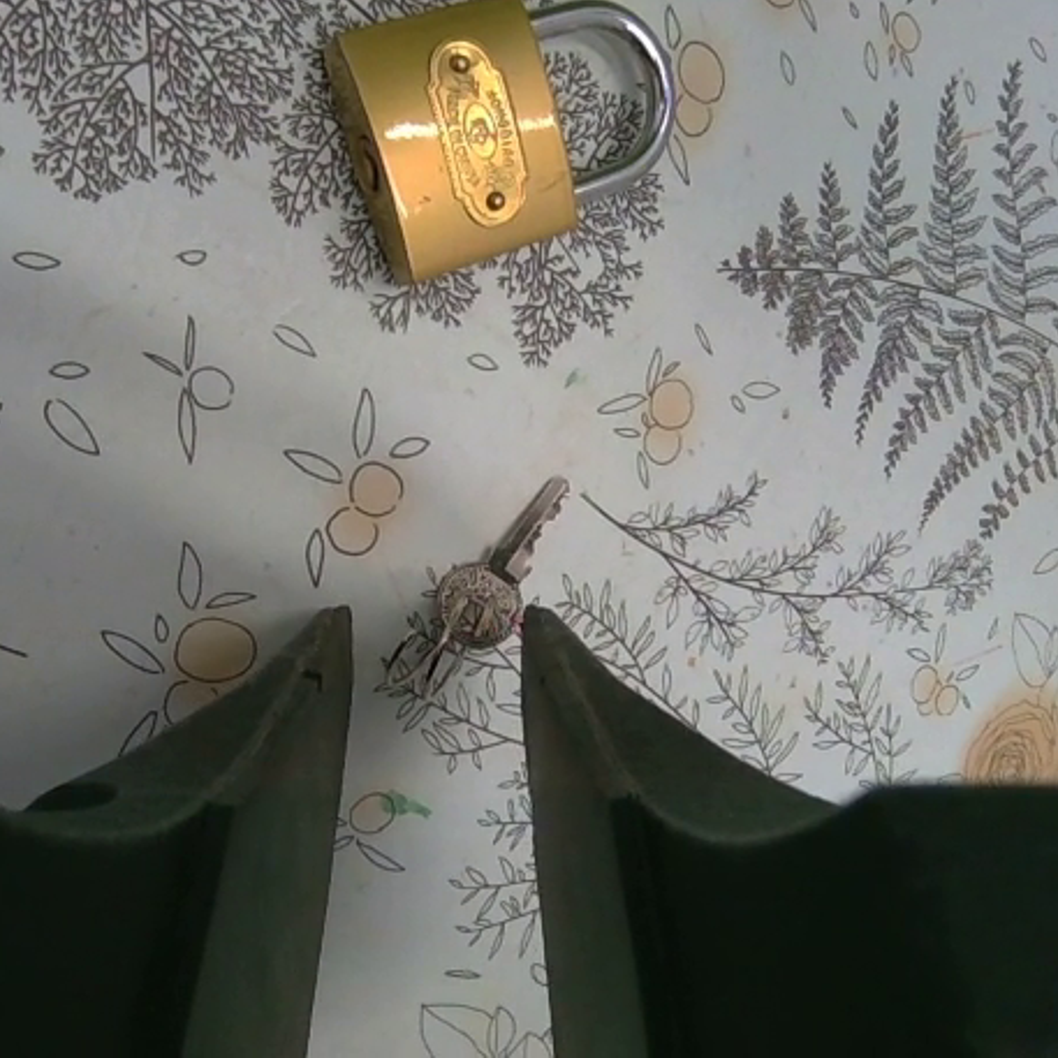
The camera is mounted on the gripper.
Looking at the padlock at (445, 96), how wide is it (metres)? I'd put it at 0.036 metres.
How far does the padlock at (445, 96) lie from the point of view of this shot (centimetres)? It's about 13.2 centimetres away.
